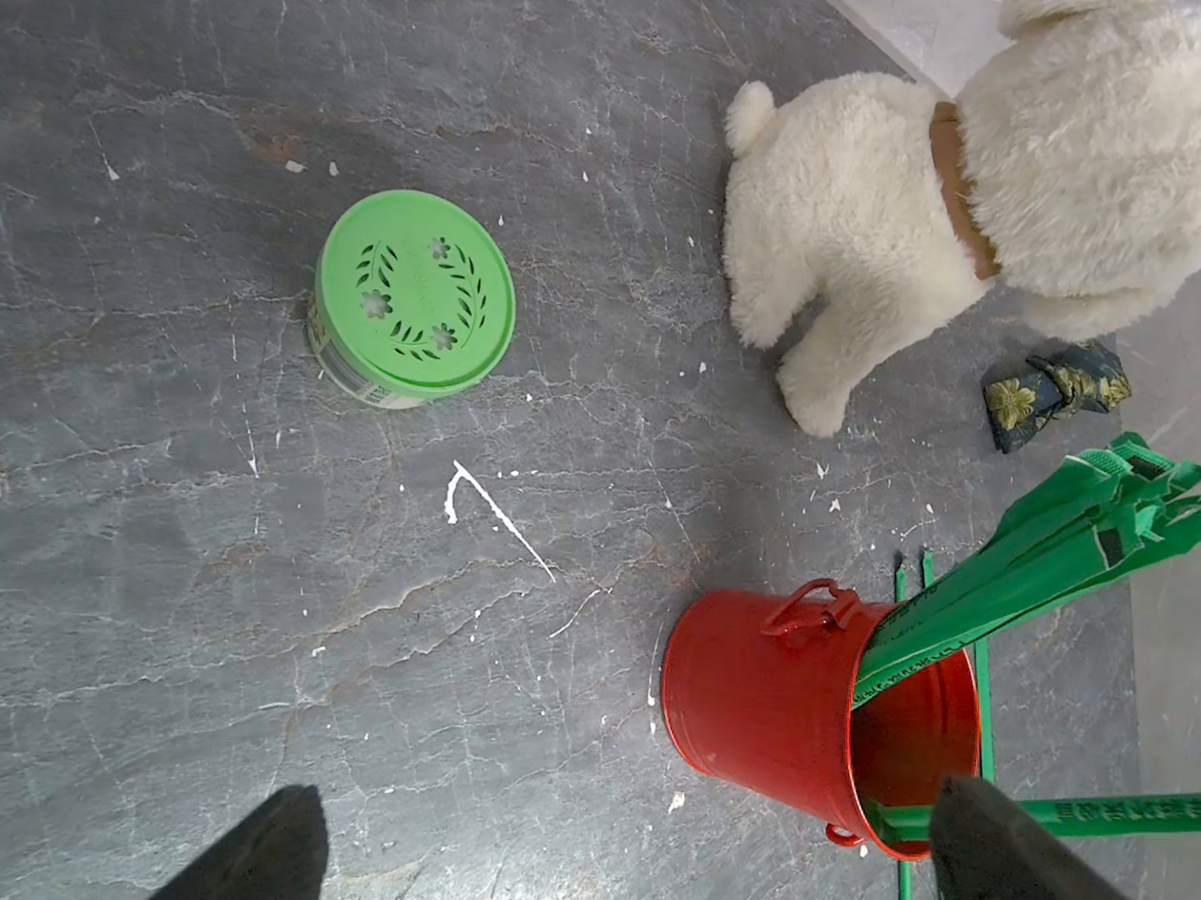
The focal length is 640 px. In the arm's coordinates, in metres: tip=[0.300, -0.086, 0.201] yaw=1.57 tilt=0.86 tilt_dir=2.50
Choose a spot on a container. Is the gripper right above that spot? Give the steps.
Container: pixel (759, 701)
Going straight down, the gripper lands at: (355, 684)
Gap right in the picture ≈ 0.146 m
Gap up in the picture ≈ -0.010 m
Picture right, in the arm's axes = (cos(yaw), sin(yaw)) = (cos(1.57), sin(1.57)) = (0.001, 1.000)
Picture up, in the arm's axes = (-sin(yaw), cos(yaw)) = (-1.000, 0.001)
Move = gap right × picture right + gap up × picture up = 0.146 × (0.001, 1.000) + (-0.010) × (-1.000, 0.001) = (0.010, 0.146) m
New position = tip + move = (0.300, -0.086) + (0.010, 0.146) = (0.310, 0.060) m
Length of the move = √(0.010² + 0.146²) = 0.146 m
Lined up (within 0.02 m)? 0.146 ≥ 0.02, so no
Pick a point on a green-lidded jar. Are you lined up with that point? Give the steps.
Green-lidded jar: pixel (416, 300)
Going straight down, the gripper lands at: (355, 684)
Gap right in the picture ≈ -0.001 m
Gap up in the picture ≈ 0.125 m
Picture right, in the arm's axes = (cos(yaw), sin(yaw)) = (cos(1.57), sin(1.57)) = (0.001, 1.000)
Picture up, in the arm's axes = (-sin(yaw), cos(yaw)) = (-1.000, 0.001)
Move = gap right × picture right + gap up × picture up = -0.001 × (0.001, 1.000) + 0.125 × (-1.000, 0.001) = (-0.125, -0.001) m
New position = tip + move = (0.300, -0.086) + (-0.125, -0.001) = (0.175, -0.087) m
Length of the move = √((-0.125)² + (-0.001)²) = 0.125 m
Lined up (within 0.02 m)? 0.125 ≥ 0.02, so no
